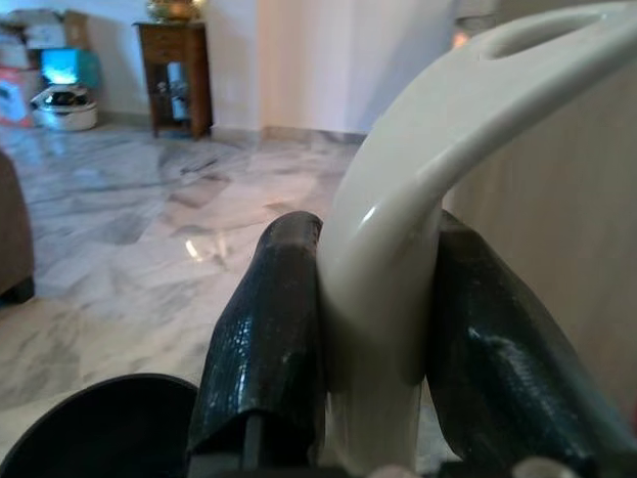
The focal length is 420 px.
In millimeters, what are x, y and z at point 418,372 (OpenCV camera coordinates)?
(19, 25, 77)

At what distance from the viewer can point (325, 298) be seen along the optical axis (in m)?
0.07

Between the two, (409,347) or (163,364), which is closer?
(409,347)

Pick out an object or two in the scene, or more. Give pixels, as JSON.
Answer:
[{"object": "dustpan handle", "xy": [418, 180]}]

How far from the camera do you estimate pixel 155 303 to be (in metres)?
1.19

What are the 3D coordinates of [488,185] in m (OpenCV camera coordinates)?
(0.281, -0.088, 0.688)

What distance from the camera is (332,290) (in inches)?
2.53

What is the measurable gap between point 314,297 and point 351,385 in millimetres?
20

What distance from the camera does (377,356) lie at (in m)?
0.07

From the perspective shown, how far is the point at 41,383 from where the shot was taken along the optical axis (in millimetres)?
943

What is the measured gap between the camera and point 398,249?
5.8 cm

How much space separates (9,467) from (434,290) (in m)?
0.66

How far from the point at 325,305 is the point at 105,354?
3.668 feet

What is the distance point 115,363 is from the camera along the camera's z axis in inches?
39.05

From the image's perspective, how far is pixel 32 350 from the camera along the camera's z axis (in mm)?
1025

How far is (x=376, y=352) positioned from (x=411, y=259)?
19mm
